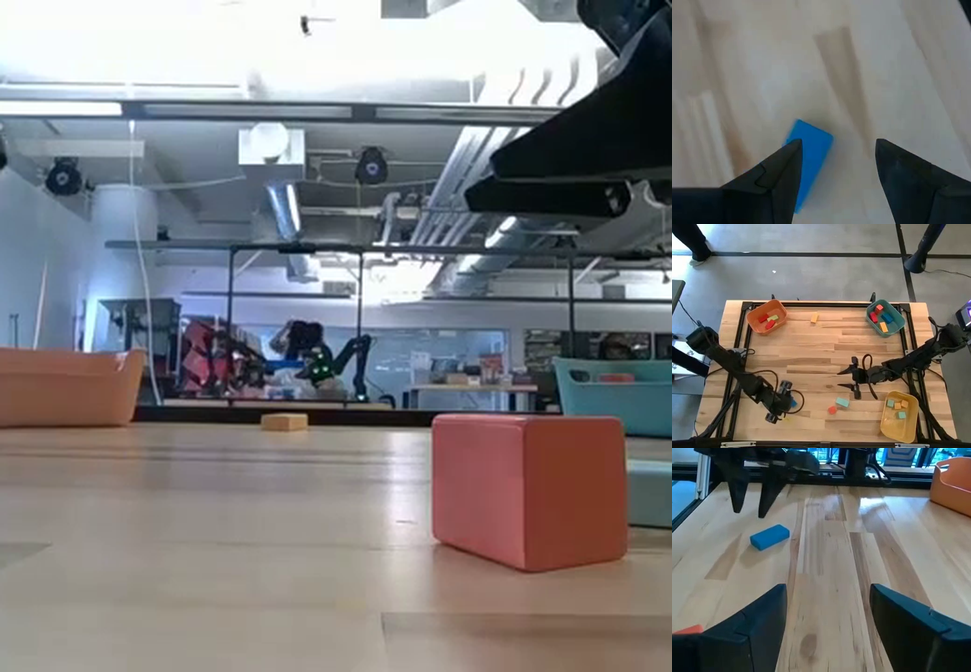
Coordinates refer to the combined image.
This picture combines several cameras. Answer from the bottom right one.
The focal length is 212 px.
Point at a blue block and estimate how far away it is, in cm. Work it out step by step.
Location: (769, 537)
Opposite edges: (752, 545), (788, 529)
Size in pixels = √((788 − 752)² + (545 − 529)²) = 39 px
Actual size ≈ 6.6 cm
Depth = focal length × actual size ÷ size in pixels = 212 × 6.6 ÷ 39 = 35.9 cm
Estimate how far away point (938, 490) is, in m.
0.466
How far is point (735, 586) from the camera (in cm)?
27.6
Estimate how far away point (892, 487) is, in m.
0.552
